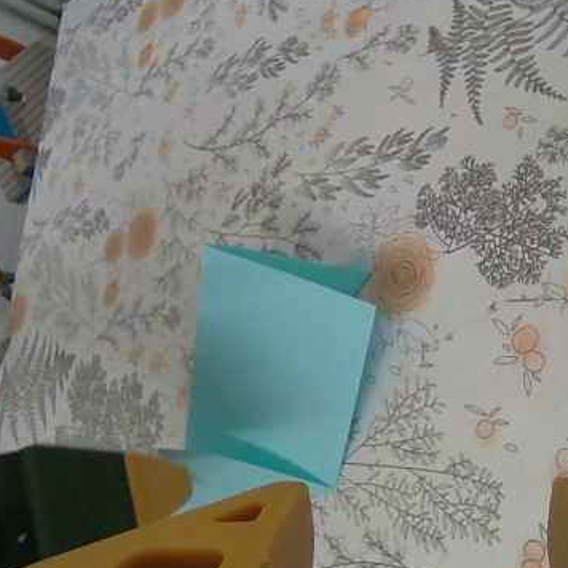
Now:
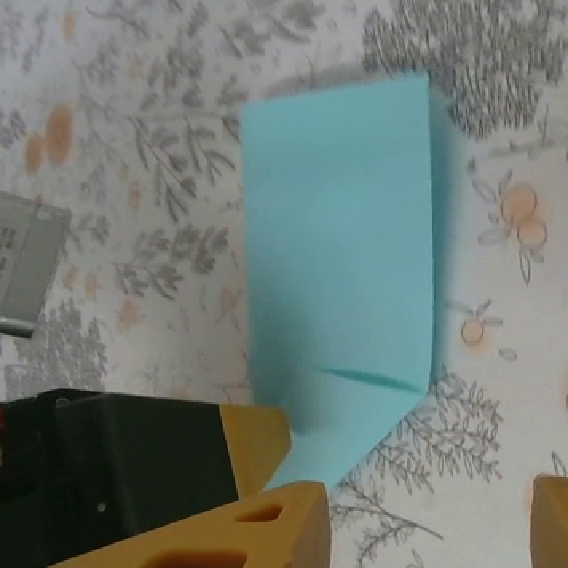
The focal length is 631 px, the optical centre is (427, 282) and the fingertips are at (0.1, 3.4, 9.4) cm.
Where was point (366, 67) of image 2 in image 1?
[417, 225]
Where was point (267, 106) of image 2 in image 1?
[336, 241]
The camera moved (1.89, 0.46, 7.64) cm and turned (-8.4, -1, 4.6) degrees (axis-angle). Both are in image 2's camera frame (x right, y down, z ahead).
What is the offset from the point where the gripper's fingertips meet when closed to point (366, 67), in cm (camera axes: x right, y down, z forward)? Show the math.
In image 1: (417, 225)
Lens distortion: small
Without the rotation = (417, 225) rotated by (8.4, 1, -4.6) degrees = (419, 130)
Parallax in y = 130 − 67 = 63 px
Pixels from centre = 130 − 282 = -152 px
Depth = (focal length × move down − pixels from centre × move ahead) ÷ parallax = (631 × 0.46 − (-152) × 7.64) ÷ 63 = (290.26 − (-1161.28)) ÷ 63 = 1451.54 ÷ 63 = 23.0 cm
Right of the camera = (x − centre x) × depth ÷ focal length = (366 − 427) × 23.0 ÷ 631 = -2.2 cm
Down from the camera = (y − centre y) × depth ÷ focal length = (67 − 282) × 23.0 ÷ 631 = -7.8 cm
From the fingertips = (right, down, depth) − fingertips = (-2.2, -7.8, 23.0) − (0.1, 3.4, 9.4) = (-2.3, -11.2, 13.6) cm
If I closed now, would that point be between the fingertips? no
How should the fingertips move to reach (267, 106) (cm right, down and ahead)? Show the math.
In image 1: (336, 241)
Lens distortion: small
Without the rotation = (336, 241) rotated by (8.4, 1, -4.6) degrees = (339, 154)
Parallax in x = 339 − 267 = 72 px
Pixels from centre = 339 − 427 = -88 px
Depth = (focal length × move right − pixels from centre × move ahead) ÷ parallax = (631 × 1.89 − (-88) × 7.64) ÷ 72 = (1192.59 − (-672.32)) ÷ 72 = 1864.91 ÷ 72 = 25.9 cm
Right of the camera = (x − centre x) × depth ÷ focal length = (267 − 427) × 25.9 ÷ 631 = -6.6 cm
Down from the camera = (y − centre y) × depth ÷ focal length = (106 − 282) × 25.9 ÷ 631 = -7.2 cm
From the fingertips = (right, down, depth) − fingertips = (-6.6, -7.2, 25.9) − (0.1, 3.4, 9.4) = (-6.7, -10.6, 16.5) cm
If I closed now, would that point be between the fingertips? no
